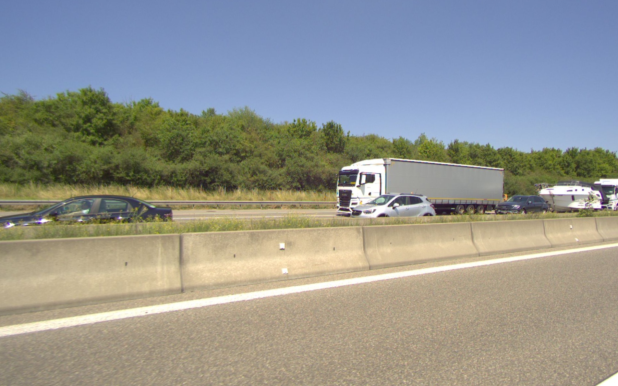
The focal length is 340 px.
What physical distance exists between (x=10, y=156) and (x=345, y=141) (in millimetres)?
37429

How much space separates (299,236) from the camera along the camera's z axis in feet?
20.2

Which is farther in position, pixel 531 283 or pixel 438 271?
pixel 438 271

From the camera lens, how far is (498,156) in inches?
2638

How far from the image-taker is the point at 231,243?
555 cm

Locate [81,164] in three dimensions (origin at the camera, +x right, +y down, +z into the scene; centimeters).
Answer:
(-2055, -245, 3089)

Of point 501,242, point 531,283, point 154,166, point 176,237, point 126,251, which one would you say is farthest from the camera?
point 154,166

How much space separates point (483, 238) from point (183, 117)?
122 feet

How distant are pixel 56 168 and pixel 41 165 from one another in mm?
1083

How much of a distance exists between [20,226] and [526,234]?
481 inches

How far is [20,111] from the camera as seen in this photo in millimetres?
34554

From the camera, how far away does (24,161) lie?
29112 mm

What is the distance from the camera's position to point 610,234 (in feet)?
40.5

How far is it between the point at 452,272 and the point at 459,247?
7.13ft

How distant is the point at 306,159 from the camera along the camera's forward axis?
133 feet

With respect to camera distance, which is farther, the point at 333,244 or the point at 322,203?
the point at 322,203

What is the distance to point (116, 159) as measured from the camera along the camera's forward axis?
31717mm

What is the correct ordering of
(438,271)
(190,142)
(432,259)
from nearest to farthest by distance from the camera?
(438,271), (432,259), (190,142)

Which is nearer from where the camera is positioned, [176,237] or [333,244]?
[176,237]

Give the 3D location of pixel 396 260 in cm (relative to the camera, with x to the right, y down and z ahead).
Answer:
(184, 136, 706)

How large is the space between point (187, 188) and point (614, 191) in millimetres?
50935

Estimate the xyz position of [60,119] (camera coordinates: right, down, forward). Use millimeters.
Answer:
(-25324, -7214, 34940)

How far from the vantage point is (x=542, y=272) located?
21.1 ft
